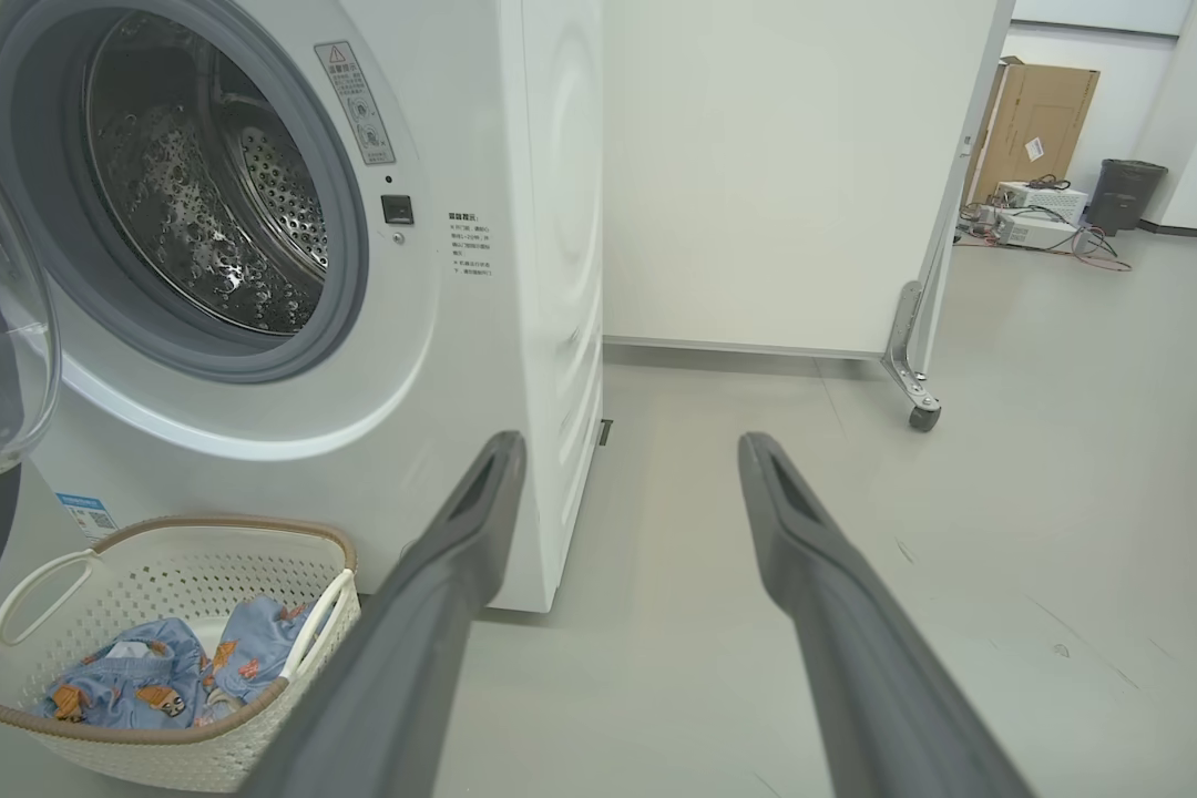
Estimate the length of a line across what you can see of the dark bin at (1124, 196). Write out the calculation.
Actual size ~ 22.8 cm
Edges: (1095, 188), (1147, 204)
Size in pixels = sqrt((1147 - 1095)**2 + (204 - 188)**2) = 54 px
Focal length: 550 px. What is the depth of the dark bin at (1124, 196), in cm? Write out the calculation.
Distance from the camera = focal length * actual size / size in pixels = 550 * 22.8 / 54 = 232.2 cm
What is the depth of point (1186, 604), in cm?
64.7
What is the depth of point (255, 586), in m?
0.589
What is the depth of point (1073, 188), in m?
2.650
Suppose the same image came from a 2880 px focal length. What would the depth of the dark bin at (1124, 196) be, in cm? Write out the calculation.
Distance from the camera = focal length * actual size / size in pixels = 2880 * 22.8 / 54 = 1216.0 cm
